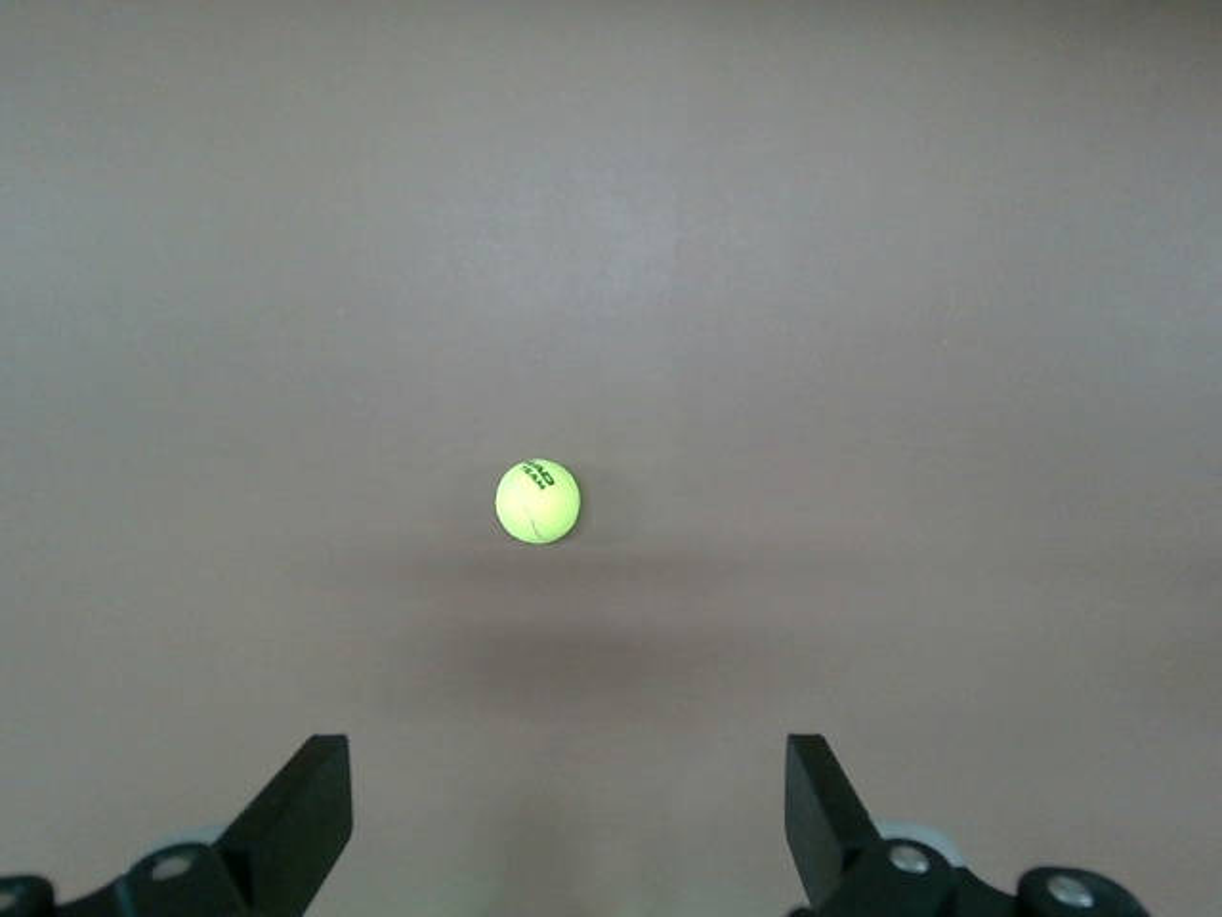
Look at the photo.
Looking at the picture, what's the actual width of the tennis ball @ (537, 495), in centimeters? -> 6.3
